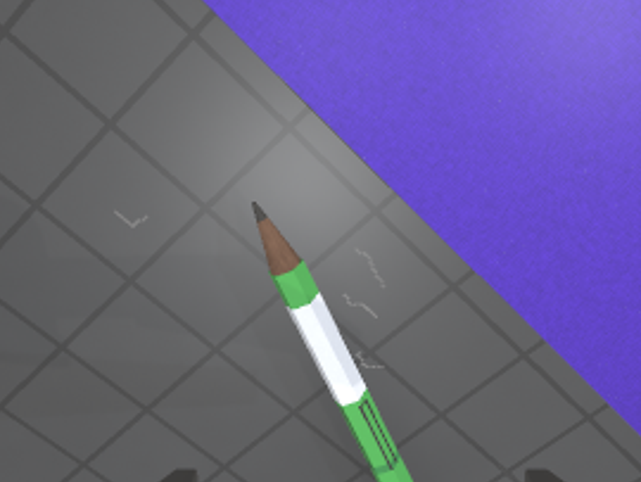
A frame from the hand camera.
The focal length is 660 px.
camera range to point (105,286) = 176 mm.
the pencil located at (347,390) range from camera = 177 mm.
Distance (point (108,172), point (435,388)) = 106 mm.
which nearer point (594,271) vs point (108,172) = Point (108,172).
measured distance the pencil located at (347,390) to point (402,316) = 24 mm.
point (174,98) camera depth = 153 mm.
